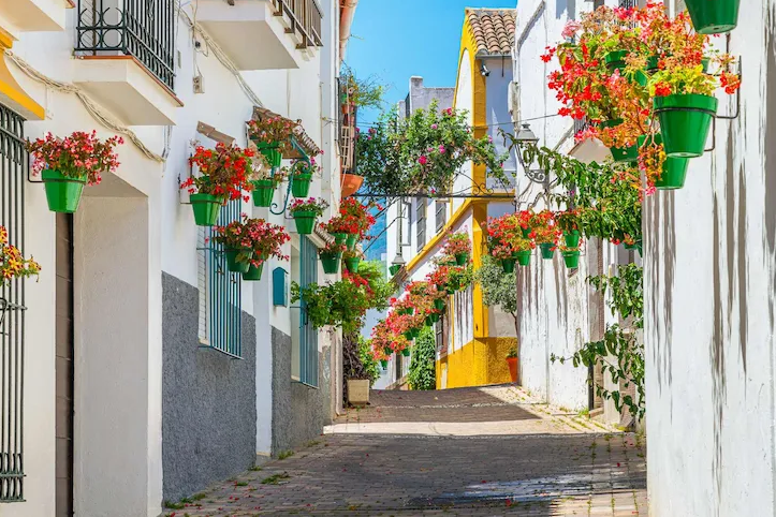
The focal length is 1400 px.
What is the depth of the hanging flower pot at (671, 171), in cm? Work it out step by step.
Endpoints: (655, 182), (684, 182)
True span ≈ 14.6 cm
Span in the image = 684 - 655 = 29 px
Distance from the camera = focal length × true span / span in the image = 1400 × 14.6 / 29 = 704.8 cm
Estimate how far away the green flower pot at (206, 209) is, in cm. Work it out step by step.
Endpoints: (205, 193), (205, 226)
True span ≈ 28.3 cm
Span in the image = 226 - 193 = 33 px
Distance from the camera = focal length × true span / span in the image = 1400 × 28.3 / 33 = 1200.6 cm
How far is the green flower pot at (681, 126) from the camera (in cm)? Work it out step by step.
Endpoints: (652, 104), (717, 104)
True span ≈ 28.2 cm
Span in the image = 717 - 652 = 65 px
Distance from the camera = focal length × true span / span in the image = 1400 × 28.2 / 65 = 607.4 cm
